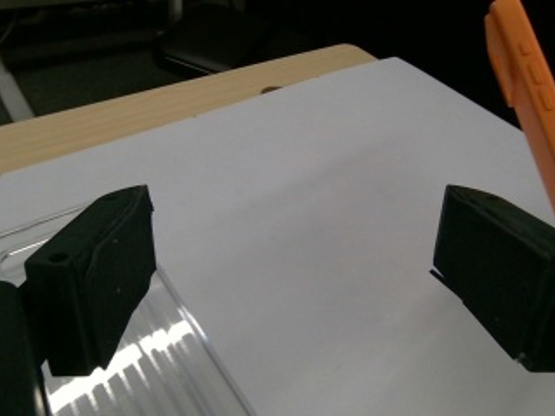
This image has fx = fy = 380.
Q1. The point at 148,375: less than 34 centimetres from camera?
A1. Yep

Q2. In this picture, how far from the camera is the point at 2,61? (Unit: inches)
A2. I'd estimate 54.0 inches.

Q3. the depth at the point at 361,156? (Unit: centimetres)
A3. Close to 43.4 centimetres.

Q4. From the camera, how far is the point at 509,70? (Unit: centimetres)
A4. That's 20.3 centimetres.

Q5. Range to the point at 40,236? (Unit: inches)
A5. Approximately 11.5 inches.

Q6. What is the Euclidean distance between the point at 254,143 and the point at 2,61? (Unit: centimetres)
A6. Estimated: 146.5 centimetres.

